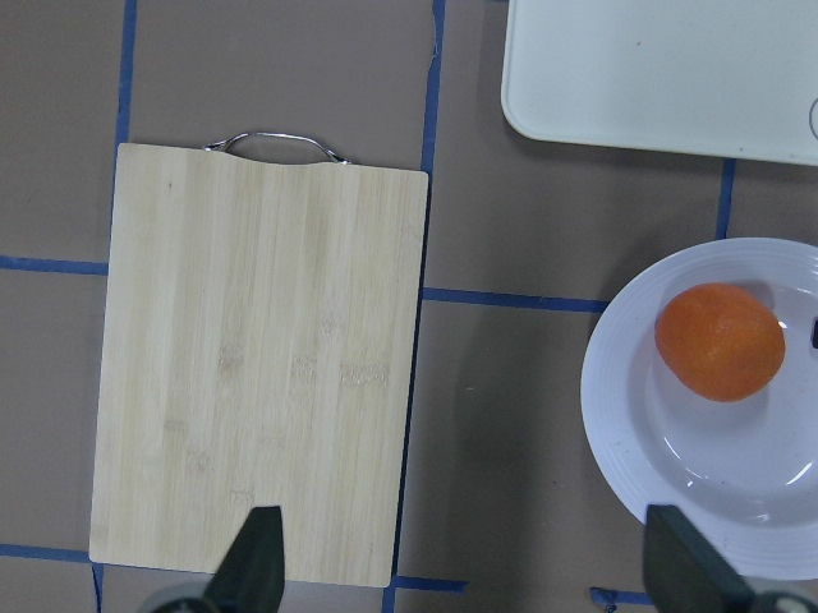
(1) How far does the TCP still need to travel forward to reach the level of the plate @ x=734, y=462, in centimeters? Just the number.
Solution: 31.6
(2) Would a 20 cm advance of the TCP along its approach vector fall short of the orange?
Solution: yes
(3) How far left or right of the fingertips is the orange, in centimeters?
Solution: right by 20.6
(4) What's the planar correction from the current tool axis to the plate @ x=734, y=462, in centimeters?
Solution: right by 25.3, down by 10.4
